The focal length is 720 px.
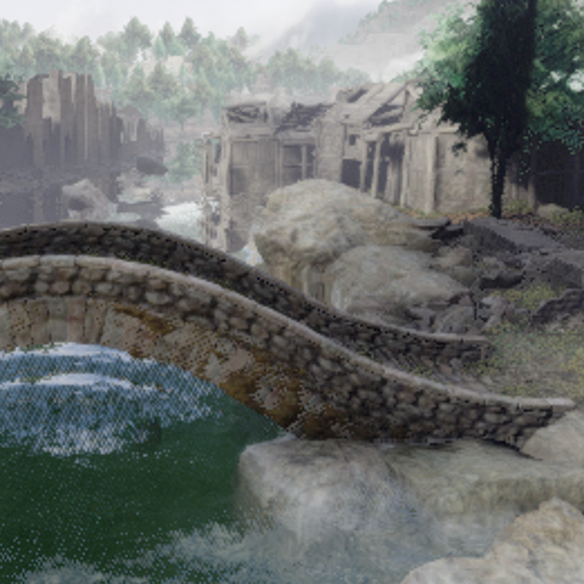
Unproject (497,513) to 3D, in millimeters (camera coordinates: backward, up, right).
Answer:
(-13136, -3558, 3290)

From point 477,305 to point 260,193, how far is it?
53784 mm

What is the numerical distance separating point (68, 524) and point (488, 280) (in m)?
15.7

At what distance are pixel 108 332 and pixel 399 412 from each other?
6.05 m

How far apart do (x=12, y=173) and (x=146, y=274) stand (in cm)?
6779

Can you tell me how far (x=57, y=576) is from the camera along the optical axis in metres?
12.5

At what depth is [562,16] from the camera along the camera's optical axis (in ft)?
114

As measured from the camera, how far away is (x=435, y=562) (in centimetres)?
1170

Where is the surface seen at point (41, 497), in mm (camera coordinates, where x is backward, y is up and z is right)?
(-14677, -4126, -5177)

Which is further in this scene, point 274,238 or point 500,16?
point 500,16

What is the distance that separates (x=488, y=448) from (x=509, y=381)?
3.70 m

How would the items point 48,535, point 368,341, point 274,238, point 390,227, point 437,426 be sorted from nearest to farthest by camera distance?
point 48,535 → point 437,426 → point 368,341 → point 274,238 → point 390,227

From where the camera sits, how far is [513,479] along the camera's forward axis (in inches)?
521

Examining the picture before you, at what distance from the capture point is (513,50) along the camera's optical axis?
35930 mm

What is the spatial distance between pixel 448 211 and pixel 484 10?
14.3m

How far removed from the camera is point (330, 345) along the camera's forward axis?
572 inches

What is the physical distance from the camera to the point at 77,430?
17650 mm

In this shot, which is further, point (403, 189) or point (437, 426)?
point (403, 189)

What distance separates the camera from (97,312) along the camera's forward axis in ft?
44.1

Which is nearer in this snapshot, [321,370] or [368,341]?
[321,370]

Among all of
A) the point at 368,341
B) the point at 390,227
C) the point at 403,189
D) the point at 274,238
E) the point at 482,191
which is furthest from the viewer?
the point at 403,189

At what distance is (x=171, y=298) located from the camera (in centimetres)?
1369

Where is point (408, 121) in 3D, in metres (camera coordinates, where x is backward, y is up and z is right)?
(-49.79, 11.95, 7.76)
